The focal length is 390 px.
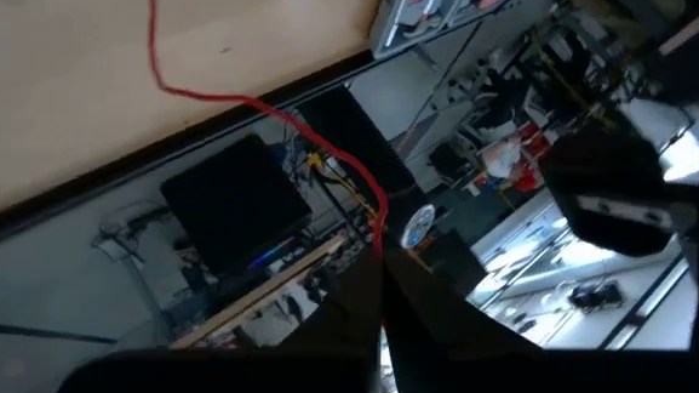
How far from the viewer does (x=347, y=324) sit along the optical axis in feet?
0.205

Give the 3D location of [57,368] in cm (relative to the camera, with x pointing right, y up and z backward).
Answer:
(-261.0, -153.1, -344.1)

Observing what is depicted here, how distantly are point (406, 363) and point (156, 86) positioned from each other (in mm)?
329

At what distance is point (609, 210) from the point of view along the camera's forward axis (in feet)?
0.609

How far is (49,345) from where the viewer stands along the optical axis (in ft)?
9.437

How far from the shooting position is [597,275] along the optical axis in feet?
15.193

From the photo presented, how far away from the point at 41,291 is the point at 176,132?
2.434 m

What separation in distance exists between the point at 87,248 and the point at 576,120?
4.117 meters

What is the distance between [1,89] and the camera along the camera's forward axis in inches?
9.65

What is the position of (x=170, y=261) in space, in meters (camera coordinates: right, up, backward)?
(-1.248, -0.451, -2.707)

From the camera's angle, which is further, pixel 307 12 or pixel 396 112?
pixel 396 112

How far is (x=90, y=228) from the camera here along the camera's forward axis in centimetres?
195.8

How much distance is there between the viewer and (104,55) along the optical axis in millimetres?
270

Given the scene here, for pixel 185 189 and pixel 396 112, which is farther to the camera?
pixel 396 112

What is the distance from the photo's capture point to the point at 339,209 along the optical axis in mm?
3171

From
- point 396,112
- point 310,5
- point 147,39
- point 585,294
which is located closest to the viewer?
point 147,39

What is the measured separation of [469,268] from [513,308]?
2.874 metres
